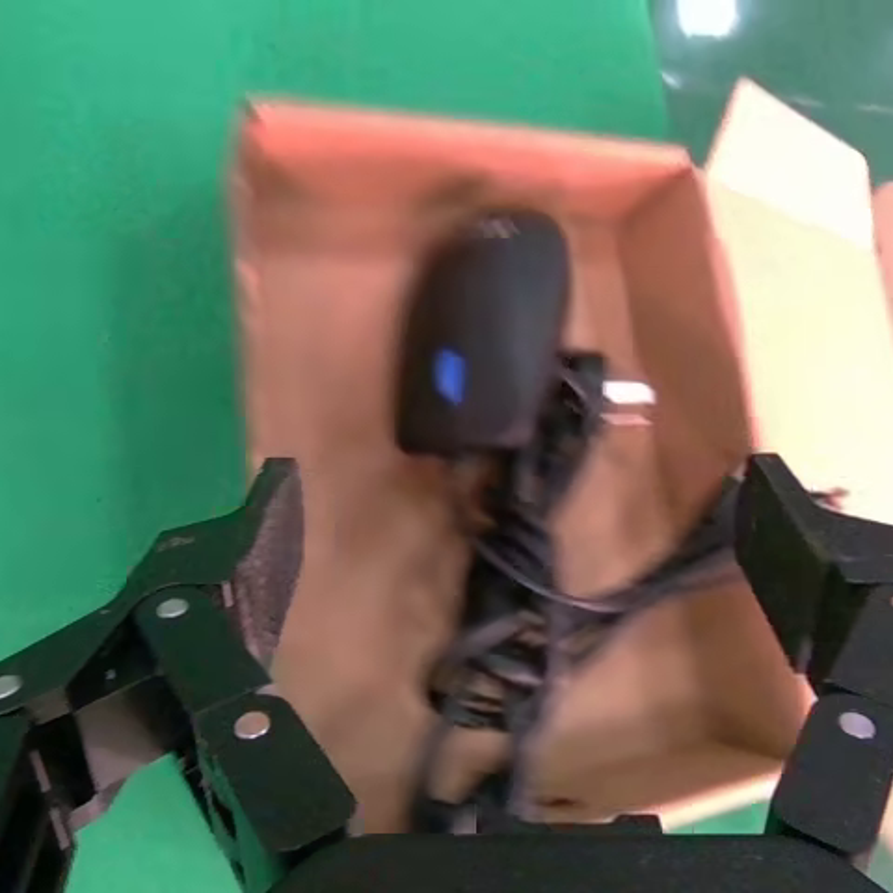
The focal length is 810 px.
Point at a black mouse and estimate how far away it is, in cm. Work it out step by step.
Position in the image: (488, 302)
Opposite edges: (464, 453), (502, 211)
Apparent size = √((502 - 464)² + (453 - 211)²) = 245 px
Real size ≈ 8.3 cm
Depth = focal length × real size / apparent size = 810 × 8.3 / 245 = 27.4 cm
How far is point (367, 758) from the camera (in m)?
0.27
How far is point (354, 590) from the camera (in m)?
0.28
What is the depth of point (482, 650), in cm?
26.8
